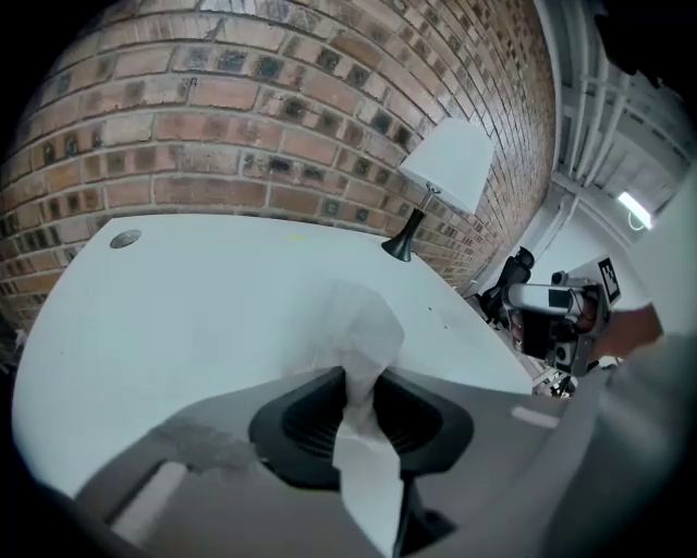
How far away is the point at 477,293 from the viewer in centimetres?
248.8

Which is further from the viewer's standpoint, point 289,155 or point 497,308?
point 497,308

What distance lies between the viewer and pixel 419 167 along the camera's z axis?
0.281m

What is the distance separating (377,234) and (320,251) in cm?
29.0

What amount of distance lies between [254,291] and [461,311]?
414 mm

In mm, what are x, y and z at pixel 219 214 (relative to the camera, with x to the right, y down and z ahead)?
(-277, -147, 272)

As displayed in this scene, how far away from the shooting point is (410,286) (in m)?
0.339

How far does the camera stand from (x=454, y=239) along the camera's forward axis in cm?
81.8

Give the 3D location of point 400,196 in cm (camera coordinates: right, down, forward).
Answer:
(14.8, -27.5, 46.6)

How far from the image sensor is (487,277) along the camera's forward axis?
85.42 inches

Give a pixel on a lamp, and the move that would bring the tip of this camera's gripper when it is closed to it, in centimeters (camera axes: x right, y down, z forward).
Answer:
(441, 176), offset (16.5, -26.6, 15.3)

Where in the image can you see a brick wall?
[273,110]

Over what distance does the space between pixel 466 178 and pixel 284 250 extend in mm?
384

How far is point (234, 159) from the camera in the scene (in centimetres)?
22.2

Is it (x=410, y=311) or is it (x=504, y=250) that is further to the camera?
(x=504, y=250)

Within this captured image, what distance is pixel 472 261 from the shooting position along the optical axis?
48.05 inches

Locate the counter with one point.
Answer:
(186, 317)

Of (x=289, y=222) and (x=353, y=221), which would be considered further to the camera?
(x=353, y=221)

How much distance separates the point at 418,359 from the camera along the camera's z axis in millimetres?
194

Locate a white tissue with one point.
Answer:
[369,328]

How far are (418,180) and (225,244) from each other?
1.407ft
